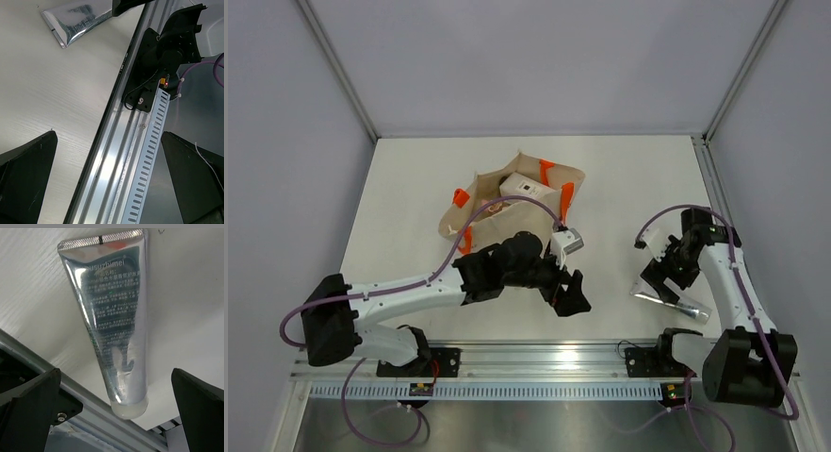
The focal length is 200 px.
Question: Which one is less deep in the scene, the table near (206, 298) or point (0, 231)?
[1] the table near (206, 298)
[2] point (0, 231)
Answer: 2

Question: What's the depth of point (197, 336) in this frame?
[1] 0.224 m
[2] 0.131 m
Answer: 1

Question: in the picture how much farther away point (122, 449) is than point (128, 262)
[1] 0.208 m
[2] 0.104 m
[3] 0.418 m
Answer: 1

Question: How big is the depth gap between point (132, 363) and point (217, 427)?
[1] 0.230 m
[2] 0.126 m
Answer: 2

